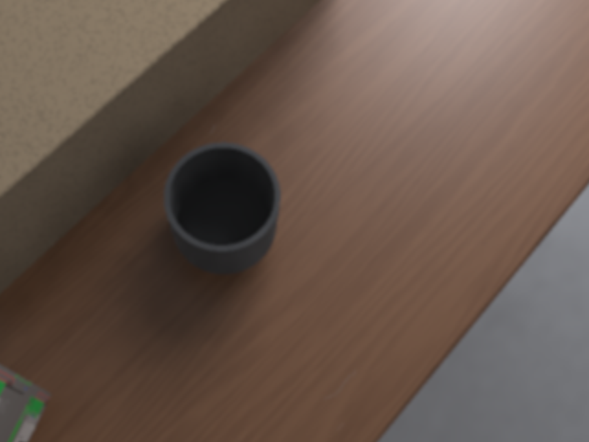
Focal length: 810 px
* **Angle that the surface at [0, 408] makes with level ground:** 90°
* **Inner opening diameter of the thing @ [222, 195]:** 1.7 inches
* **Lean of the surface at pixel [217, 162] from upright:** 1°
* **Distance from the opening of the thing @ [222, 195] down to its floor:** 1.3 inches
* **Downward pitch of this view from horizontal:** 71°
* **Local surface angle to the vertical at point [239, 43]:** 0°
